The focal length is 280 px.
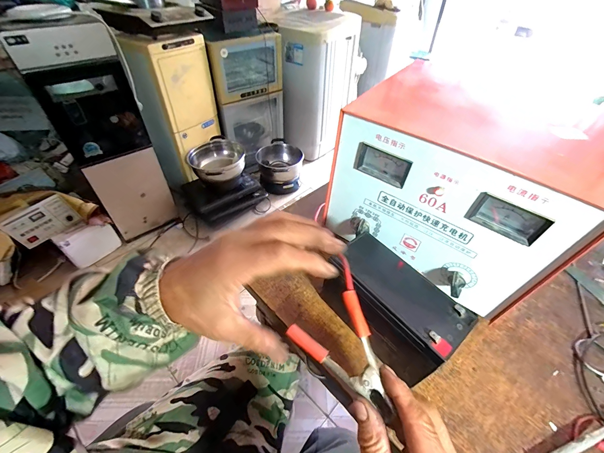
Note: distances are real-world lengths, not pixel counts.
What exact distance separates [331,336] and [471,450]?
0.583ft

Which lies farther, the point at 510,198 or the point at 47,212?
the point at 47,212

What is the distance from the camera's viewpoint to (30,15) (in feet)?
2.560

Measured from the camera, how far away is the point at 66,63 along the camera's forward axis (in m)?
0.876

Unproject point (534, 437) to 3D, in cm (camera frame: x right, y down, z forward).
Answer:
(24.6, 22.3, 30.1)

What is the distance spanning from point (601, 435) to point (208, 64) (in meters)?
1.562

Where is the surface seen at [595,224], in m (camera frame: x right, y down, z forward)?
(0.248, -0.002, 0.240)

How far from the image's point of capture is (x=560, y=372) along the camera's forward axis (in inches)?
13.75

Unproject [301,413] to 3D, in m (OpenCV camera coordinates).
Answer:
(-0.004, 0.677, 1.033)

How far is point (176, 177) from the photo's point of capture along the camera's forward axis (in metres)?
1.528

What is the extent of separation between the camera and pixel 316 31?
1518 millimetres

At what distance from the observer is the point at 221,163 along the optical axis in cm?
150.3

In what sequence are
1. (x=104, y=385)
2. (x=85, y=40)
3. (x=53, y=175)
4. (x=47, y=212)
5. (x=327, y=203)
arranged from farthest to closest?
(x=53, y=175) → (x=47, y=212) → (x=85, y=40) → (x=327, y=203) → (x=104, y=385)

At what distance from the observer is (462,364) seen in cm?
34.7

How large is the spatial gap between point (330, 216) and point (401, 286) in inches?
5.78

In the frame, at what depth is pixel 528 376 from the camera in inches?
13.55

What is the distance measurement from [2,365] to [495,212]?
0.466 meters

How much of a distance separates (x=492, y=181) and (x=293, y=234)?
197mm

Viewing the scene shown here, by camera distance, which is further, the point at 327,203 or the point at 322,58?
the point at 322,58

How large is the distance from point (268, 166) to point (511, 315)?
159.2cm

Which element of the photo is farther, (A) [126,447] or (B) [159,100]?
(B) [159,100]

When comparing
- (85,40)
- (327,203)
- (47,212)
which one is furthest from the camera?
(47,212)

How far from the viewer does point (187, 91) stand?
51.92 inches
